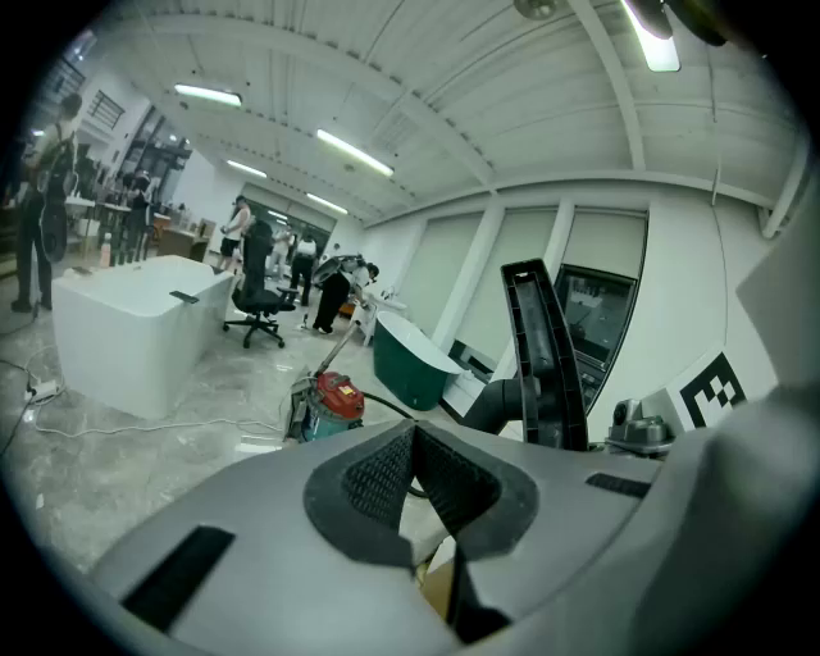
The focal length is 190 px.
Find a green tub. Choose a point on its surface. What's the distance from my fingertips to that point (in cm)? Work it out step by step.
Where the fingertips would meet: pixel (426, 413), depth ≈ 11.0 cm
Green tub: pixel (408, 363), depth ≈ 180.2 cm
Forward = object depth - fingertip depth = 180.2 - 11.0 = 169.2 cm
Right of the fingertips ≈ -6.1 cm
Down from the fingertips ≈ 31.1 cm
Distance = √(forward² + right² + down²) = √(169.2² + (-6.1)² + 31.1²) = 172.1 cm
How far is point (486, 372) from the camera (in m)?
2.507
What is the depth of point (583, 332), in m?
1.422
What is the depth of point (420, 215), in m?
3.612
